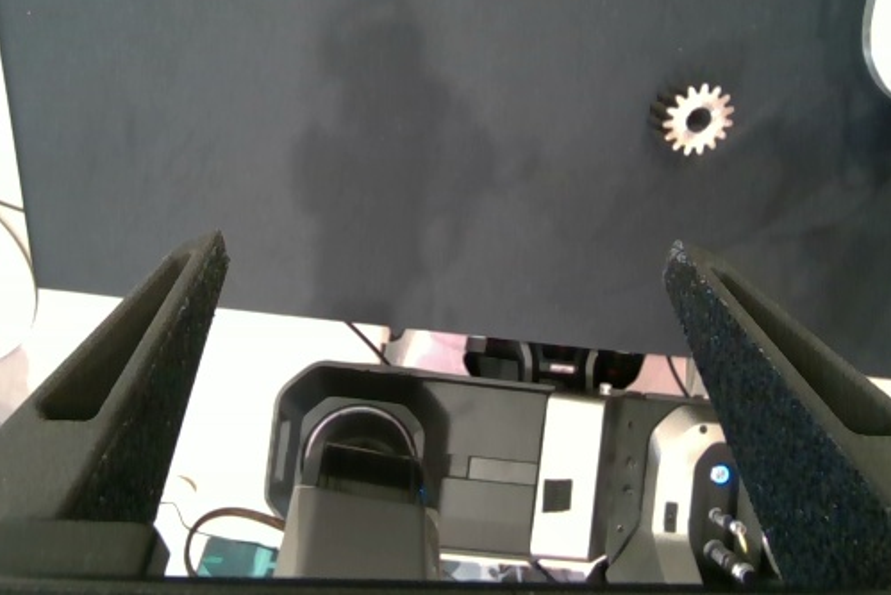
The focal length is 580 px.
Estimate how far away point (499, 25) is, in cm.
34.7
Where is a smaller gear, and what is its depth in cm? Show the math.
Location: (693, 113)
Opposite edges: (665, 133), (730, 105)
Size in the image = √((730 - 665)² + (133 - 105)²) = 71 px
True size ≈ 4.0 cm
Depth = focal length · true size / size in the image = 580 · 4.0 / 71 = 32.7 cm
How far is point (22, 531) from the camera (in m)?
0.06
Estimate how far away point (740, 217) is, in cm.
39.6
